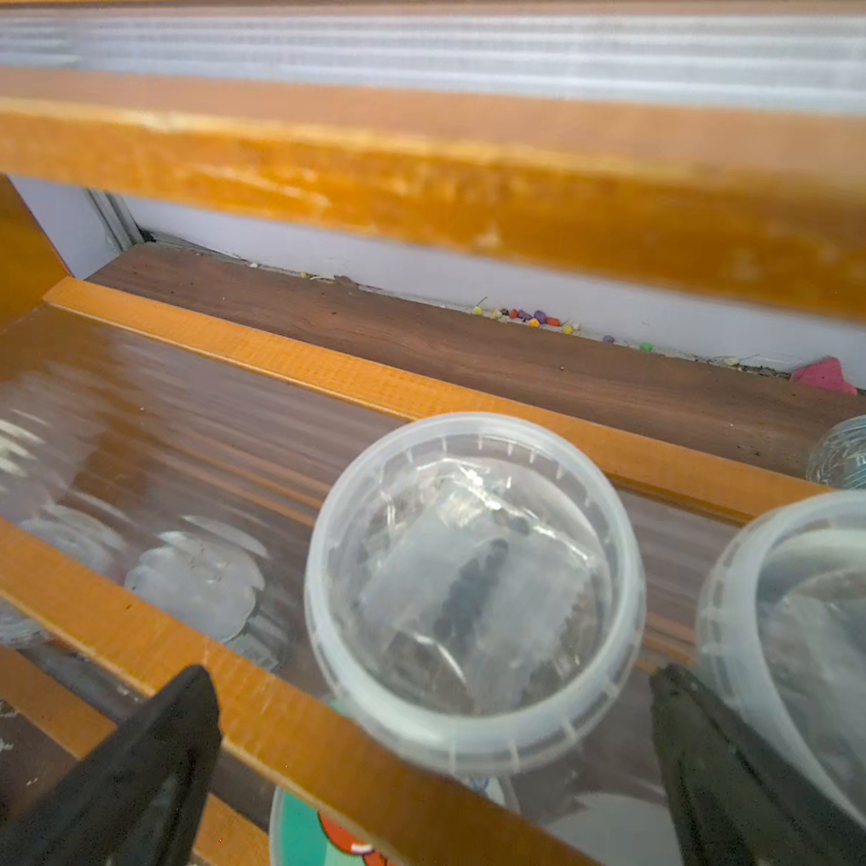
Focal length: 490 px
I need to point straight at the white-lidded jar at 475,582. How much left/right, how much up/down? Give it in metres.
right 0.009, then up 0.018
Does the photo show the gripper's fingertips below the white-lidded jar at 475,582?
yes
